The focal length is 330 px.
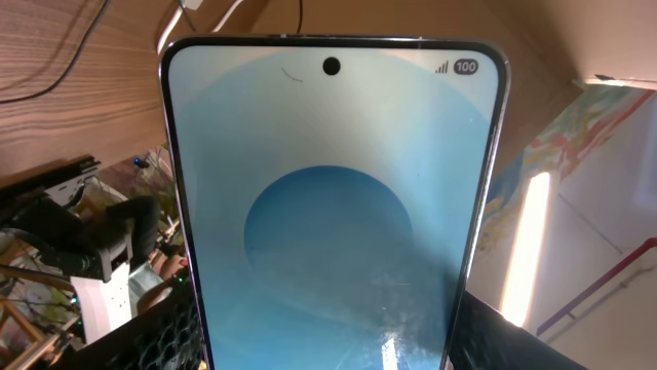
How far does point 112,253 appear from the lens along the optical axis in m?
0.47

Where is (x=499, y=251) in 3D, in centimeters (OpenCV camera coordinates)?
(156.6, 59.6, 304.1)

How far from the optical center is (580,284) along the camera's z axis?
7.920 feet

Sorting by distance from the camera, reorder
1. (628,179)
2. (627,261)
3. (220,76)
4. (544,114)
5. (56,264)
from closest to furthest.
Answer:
(220,76) < (56,264) < (544,114) < (627,261) < (628,179)

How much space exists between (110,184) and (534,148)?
3147mm

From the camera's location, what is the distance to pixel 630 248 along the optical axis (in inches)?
91.14

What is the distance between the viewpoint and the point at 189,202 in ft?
0.25

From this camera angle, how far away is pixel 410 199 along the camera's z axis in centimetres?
7.5

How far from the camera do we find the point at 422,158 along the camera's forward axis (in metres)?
0.07

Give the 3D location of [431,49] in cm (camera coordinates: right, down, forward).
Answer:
(2.0, -2.6, 6.4)

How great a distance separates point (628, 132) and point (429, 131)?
3500 mm

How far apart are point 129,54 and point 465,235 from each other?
1.788 ft

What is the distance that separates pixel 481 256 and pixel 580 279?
0.79 meters

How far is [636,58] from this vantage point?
0.61m

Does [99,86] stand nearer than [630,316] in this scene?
Yes

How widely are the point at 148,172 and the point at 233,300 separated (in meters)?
2.58

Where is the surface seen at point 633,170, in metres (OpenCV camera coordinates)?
(2.310, -0.123, 2.494)

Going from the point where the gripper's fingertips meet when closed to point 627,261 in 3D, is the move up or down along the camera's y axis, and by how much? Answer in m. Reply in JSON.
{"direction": "down", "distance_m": 0.452}

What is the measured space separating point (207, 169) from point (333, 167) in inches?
1.08

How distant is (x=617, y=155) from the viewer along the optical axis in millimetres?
2615

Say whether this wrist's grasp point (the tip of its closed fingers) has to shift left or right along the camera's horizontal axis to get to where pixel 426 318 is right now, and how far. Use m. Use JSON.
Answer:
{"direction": "right", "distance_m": 0.026}

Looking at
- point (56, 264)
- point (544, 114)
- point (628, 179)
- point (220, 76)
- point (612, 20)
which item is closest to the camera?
point (220, 76)

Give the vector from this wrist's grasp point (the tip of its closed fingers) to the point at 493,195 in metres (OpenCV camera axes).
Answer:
(1.439, 0.049, 2.806)

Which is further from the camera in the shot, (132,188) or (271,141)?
(132,188)

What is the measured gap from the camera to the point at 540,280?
261.3 cm

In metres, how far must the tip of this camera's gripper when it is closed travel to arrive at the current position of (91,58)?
0.47
